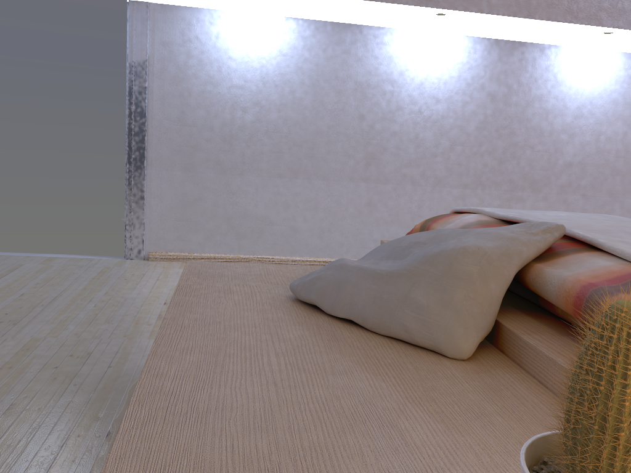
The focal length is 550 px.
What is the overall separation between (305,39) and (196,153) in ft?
2.70

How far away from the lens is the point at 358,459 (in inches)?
25.3

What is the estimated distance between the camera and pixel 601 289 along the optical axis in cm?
92

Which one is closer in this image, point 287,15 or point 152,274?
point 152,274

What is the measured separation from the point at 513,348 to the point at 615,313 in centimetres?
67

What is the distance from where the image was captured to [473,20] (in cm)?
287

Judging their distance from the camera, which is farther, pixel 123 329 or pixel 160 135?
pixel 160 135

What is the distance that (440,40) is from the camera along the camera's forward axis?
2947mm

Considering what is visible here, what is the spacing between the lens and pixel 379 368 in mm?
916

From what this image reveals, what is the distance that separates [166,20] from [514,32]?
1857mm

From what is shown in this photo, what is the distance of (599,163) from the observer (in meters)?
3.20

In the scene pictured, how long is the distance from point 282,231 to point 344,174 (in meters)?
0.46

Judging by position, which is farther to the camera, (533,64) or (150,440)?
(533,64)

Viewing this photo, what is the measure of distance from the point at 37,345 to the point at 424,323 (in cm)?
127

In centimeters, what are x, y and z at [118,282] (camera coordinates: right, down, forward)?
(-89, 21, 246)

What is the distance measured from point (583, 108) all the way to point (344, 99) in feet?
4.57

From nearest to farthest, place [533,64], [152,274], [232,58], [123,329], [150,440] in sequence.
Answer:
[150,440]
[123,329]
[152,274]
[232,58]
[533,64]

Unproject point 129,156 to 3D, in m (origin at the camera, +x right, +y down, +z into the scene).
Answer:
(-0.96, -0.41, 2.82)

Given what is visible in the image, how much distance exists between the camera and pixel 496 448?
0.69 m

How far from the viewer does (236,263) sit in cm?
162

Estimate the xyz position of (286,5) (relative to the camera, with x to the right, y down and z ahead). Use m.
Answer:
(-0.15, -1.18, 2.81)

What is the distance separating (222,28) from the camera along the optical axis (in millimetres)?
2781

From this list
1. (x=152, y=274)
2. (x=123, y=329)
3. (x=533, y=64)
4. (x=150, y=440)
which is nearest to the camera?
(x=150, y=440)
